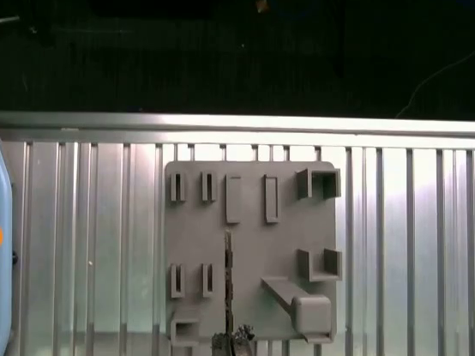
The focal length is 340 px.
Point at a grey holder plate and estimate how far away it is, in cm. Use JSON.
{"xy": [276, 206], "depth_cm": 40.4}
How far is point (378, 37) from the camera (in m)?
1.25
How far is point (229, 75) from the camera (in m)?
1.21
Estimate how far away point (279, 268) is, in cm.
41.1
